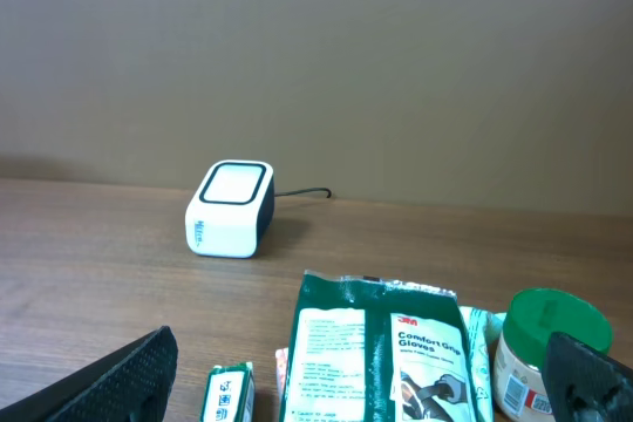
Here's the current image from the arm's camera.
Need to align with the packet at pixel (380, 359): what's my horizontal and vertical correction? -> right: 1.3 cm / down: 13.1 cm
What forward distance along the tool axis separates the fingertips from the packet at pixel (380, 359)? -> 12.4 cm
